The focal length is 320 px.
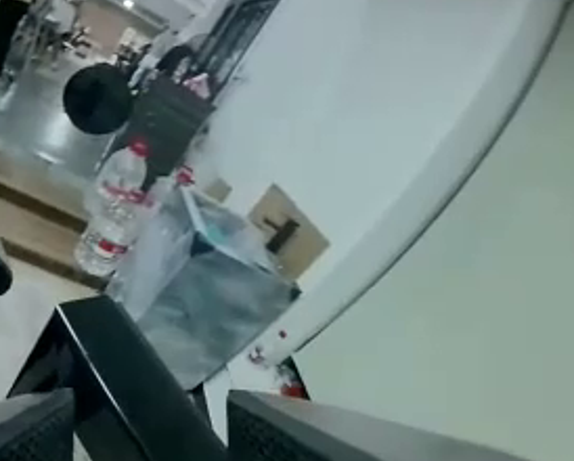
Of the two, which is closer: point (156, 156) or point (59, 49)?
point (156, 156)

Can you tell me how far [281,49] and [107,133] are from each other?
1563mm

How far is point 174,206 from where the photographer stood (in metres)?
1.278

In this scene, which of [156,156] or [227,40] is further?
[227,40]

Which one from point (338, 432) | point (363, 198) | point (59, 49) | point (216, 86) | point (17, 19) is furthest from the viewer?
point (59, 49)

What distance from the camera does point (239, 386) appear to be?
4.411 ft

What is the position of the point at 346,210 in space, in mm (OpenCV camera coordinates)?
(249, -82, 1411)

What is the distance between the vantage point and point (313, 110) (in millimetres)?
1889

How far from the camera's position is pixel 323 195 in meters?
1.545

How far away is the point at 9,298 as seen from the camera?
0.998m

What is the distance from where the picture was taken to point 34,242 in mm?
1285

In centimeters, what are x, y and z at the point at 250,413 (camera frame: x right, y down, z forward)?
(-0.8, 5.8, 9.4)

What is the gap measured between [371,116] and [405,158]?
1.091ft

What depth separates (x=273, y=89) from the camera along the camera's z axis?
233.8 centimetres

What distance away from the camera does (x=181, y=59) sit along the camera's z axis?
181.13 inches

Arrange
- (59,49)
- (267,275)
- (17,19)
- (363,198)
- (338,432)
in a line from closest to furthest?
(338,432)
(267,275)
(363,198)
(17,19)
(59,49)

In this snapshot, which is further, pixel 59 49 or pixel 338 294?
pixel 59 49

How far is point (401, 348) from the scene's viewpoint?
3.971 ft

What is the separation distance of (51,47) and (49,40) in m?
0.106

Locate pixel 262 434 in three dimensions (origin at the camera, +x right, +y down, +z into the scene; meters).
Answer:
(-0.003, 0.062, 0.089)

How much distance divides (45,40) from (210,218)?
183.11 inches

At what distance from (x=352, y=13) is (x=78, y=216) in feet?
7.113

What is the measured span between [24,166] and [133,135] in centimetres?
82.1
